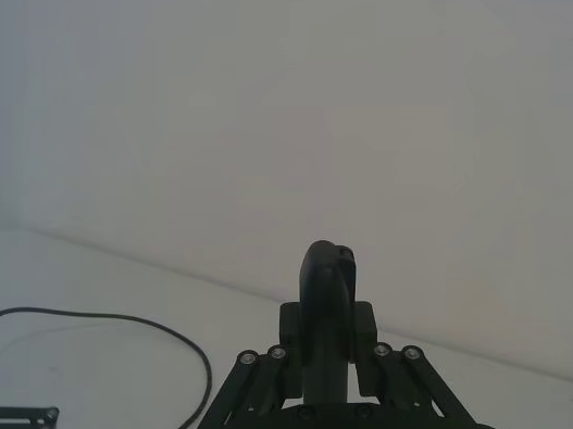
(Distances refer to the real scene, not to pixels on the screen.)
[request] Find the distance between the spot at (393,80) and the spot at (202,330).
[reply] 33.6 cm
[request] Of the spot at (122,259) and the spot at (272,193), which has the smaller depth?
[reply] the spot at (272,193)
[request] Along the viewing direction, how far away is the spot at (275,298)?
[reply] 55.0 cm
